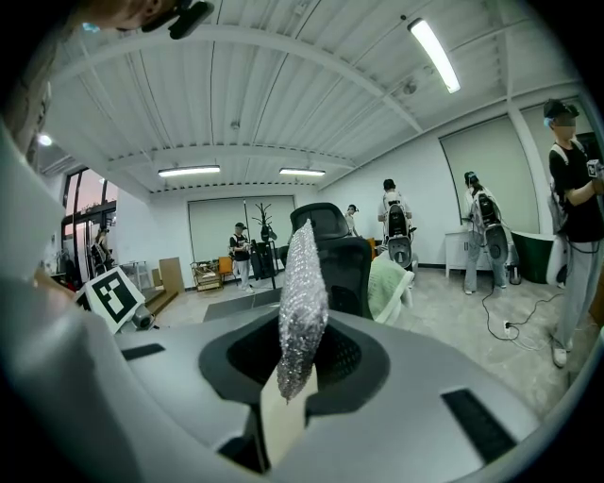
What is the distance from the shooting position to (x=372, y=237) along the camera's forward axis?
3.49 metres

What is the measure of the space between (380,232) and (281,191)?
3.30 m

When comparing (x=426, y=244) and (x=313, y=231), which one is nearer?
(x=313, y=231)

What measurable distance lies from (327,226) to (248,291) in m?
2.93

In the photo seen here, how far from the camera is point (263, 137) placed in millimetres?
2164

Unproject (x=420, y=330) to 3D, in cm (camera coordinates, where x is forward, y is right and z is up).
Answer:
(97.6, 113.9, -89.6)

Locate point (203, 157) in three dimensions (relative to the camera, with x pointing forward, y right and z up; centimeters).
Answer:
(202.6, -174.7, 143.3)

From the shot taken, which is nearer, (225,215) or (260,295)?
(260,295)

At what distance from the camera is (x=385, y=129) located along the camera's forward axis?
85.18 inches

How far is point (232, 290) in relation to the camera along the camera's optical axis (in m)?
3.09

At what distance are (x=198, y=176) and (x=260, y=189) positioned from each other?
1.88 m

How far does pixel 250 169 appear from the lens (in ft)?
10.72

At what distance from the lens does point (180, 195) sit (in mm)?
3217

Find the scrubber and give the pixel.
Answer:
(303,302)

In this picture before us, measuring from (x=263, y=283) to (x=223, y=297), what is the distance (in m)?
1.06

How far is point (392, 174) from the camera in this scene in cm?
281.2

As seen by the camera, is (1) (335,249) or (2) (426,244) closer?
(1) (335,249)

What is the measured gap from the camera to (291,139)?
2372 mm
